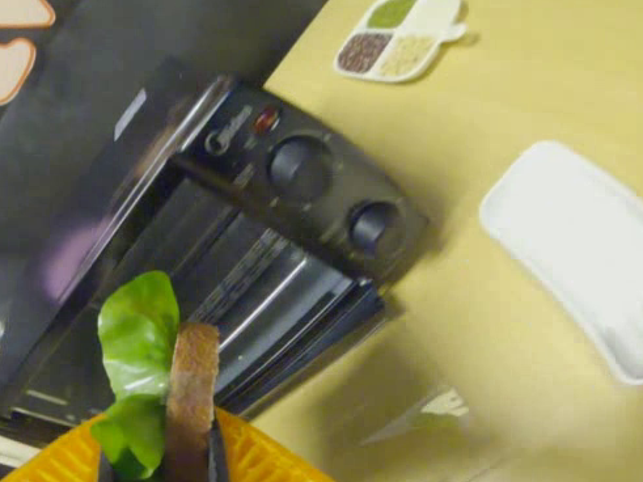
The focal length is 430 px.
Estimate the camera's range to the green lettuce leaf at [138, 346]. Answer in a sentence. The image puts the green lettuce leaf at [138, 346] at a depth of 0.132 meters.
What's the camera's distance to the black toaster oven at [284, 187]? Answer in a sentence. The black toaster oven at [284, 187] is at a depth of 0.218 meters.
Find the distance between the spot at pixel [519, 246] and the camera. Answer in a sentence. The camera is separated from the spot at pixel [519, 246] by 0.256 meters.
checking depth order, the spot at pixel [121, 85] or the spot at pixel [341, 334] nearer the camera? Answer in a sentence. Of the spot at pixel [121, 85] and the spot at pixel [341, 334], nearest the camera position is the spot at pixel [341, 334].
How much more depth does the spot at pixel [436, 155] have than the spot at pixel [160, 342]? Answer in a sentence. Along the optical axis, the spot at pixel [436, 155] is offset behind the spot at pixel [160, 342] by 0.238 meters.
